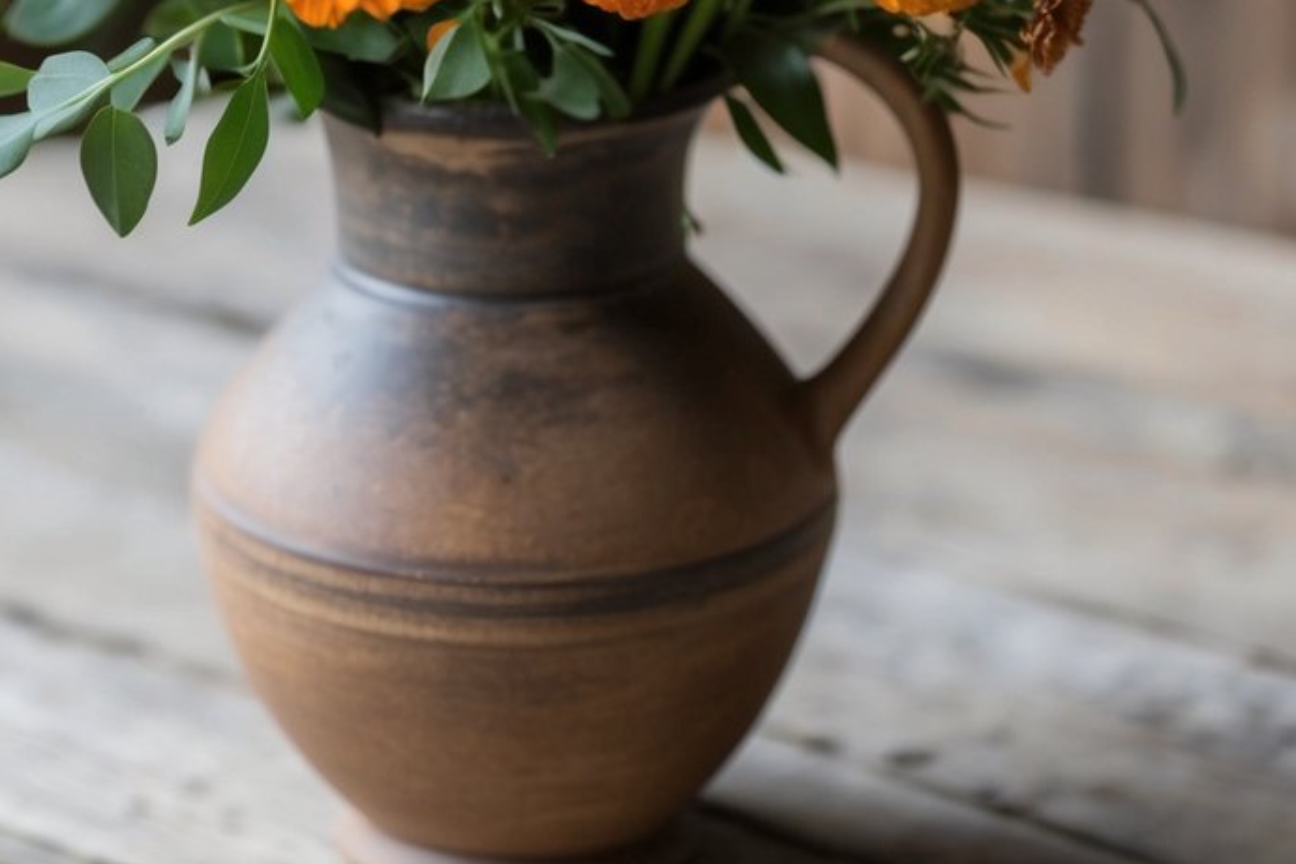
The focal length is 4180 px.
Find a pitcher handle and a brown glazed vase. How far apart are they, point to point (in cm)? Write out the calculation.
Pitcher handle: at (918, 250), depth ≈ 123.0 cm
Brown glazed vase: at (531, 497), depth ≈ 116.7 cm
Offset across the image ≈ 13.1 cm
Depth offset = 123.0 - 116.7 = 6.3 cm
Straight-line distance = sqrt(offset across the image^2 + depth offset^2) = sqrt(13.1^2 + 6.3^2) = 14.5 cm
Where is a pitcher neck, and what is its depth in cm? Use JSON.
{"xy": [512, 199], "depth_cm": 118.2}
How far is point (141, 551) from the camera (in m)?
1.454
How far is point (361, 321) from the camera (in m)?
1.212
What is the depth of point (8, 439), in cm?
154.6
